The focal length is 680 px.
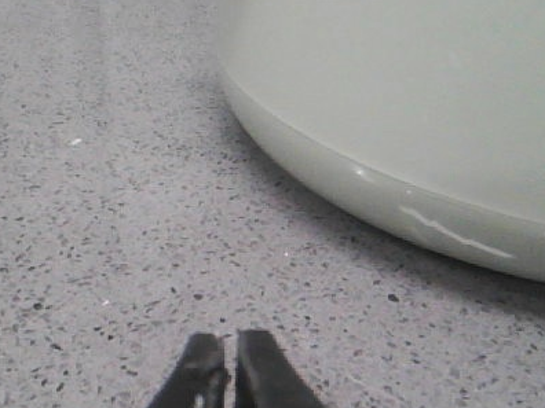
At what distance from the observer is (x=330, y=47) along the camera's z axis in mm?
199

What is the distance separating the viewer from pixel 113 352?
0.598 ft

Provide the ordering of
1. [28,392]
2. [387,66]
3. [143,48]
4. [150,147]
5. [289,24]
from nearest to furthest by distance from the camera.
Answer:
[28,392] < [387,66] < [289,24] < [150,147] < [143,48]

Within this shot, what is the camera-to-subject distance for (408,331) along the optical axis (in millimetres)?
204

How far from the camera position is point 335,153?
8.00 inches

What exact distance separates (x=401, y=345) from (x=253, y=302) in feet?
0.147

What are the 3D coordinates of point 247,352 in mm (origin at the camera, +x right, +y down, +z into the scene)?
(-4, 22, 102)

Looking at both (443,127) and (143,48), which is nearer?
(443,127)

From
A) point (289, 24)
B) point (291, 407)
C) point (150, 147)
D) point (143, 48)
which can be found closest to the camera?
point (291, 407)

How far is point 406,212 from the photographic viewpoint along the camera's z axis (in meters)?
0.197

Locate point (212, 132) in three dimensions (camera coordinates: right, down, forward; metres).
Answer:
(-0.026, -0.031, 0.295)

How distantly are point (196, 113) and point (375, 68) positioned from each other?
13.4cm

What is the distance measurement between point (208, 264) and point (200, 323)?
0.090 ft

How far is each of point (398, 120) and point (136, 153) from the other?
0.121 m

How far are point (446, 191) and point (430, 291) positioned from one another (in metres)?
0.045

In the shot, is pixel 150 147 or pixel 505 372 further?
pixel 150 147

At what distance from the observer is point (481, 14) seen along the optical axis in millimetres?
170

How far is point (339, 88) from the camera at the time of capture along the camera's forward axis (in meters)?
0.199

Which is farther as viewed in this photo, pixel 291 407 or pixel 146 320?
pixel 146 320

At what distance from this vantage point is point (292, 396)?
0.288 feet

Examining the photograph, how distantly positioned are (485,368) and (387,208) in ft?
0.173

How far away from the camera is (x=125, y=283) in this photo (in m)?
0.206

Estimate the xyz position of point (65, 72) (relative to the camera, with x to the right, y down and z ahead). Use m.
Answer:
(-0.101, -0.065, 0.328)
